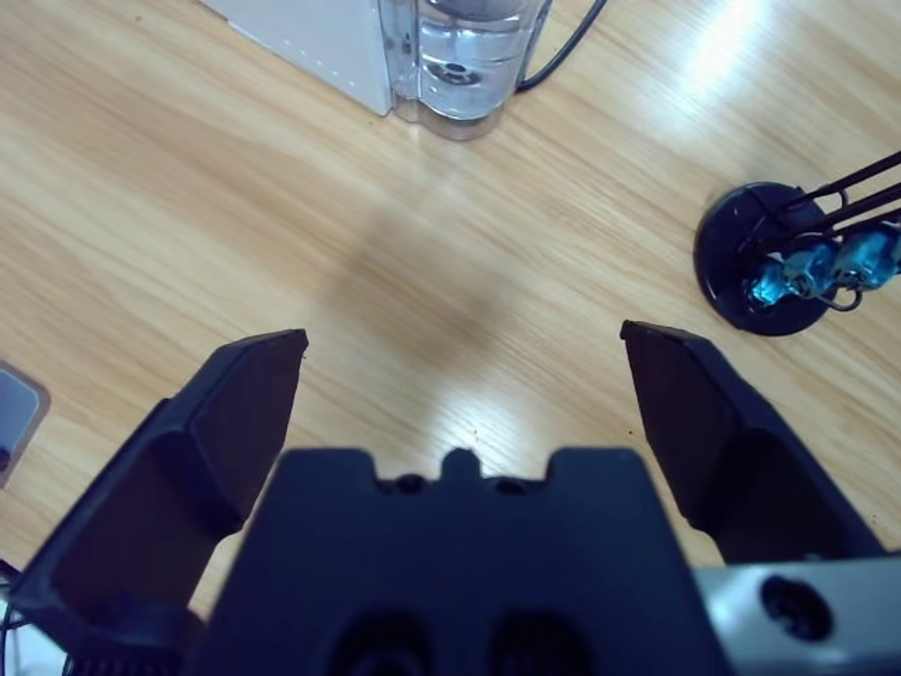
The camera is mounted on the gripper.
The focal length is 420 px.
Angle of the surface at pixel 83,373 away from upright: 90°
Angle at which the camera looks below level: 85°
